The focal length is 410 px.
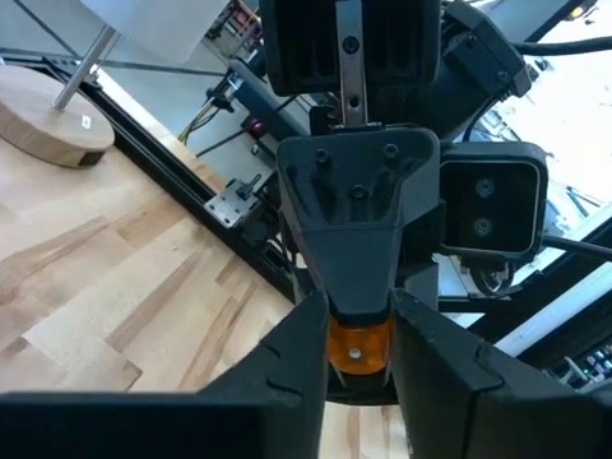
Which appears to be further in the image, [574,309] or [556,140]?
[556,140]

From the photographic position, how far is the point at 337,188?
142 millimetres

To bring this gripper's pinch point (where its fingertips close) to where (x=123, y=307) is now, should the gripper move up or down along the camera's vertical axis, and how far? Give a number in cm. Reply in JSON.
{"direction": "down", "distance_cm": 5.4}

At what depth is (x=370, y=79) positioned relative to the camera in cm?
15.9

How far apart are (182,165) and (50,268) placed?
1.044 ft

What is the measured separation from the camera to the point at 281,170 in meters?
0.146

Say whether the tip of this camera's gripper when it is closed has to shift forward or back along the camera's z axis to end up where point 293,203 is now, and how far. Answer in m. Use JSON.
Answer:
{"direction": "forward", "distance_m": 0.025}

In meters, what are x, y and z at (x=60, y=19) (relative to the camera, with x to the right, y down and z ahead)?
(-1.645, -1.407, 2.818)

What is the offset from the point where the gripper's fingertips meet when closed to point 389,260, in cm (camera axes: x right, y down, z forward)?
(0.9, -1.2, 0.4)

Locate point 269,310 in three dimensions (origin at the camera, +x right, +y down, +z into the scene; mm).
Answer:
(-50, 112, 575)

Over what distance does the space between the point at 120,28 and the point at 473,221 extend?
1.255ft

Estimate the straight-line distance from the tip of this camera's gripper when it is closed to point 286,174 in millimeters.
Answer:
57

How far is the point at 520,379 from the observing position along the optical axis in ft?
0.196

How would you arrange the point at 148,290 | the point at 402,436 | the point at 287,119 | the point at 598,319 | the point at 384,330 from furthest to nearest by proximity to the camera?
the point at 598,319 → the point at 287,119 → the point at 402,436 → the point at 148,290 → the point at 384,330

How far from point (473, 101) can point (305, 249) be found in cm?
15.5

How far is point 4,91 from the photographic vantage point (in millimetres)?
449

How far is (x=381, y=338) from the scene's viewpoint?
0.323ft

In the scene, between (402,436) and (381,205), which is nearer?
(381,205)

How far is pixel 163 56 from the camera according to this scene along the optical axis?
17.40 inches

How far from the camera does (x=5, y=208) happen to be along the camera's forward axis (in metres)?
0.382

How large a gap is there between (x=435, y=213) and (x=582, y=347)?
4454mm

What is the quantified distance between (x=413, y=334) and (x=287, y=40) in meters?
0.123

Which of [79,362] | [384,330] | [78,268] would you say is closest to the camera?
[384,330]

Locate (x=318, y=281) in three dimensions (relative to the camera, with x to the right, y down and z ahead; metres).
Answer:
(0.003, 0.014, 0.109)

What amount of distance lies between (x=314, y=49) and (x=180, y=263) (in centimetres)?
39.9

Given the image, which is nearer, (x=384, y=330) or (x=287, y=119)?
(x=384, y=330)

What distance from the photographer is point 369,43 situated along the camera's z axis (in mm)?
154
